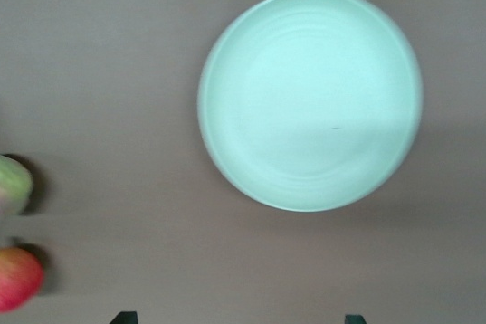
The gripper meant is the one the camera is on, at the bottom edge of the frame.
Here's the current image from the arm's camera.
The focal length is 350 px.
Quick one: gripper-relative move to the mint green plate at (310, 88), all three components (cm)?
6.0 cm to the right, 14.8 cm up, 23.4 cm forward
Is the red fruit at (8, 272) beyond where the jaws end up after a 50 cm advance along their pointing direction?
No
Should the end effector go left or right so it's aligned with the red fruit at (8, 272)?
Left
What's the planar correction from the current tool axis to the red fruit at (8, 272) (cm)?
29.1 cm to the left, 6.2 cm down
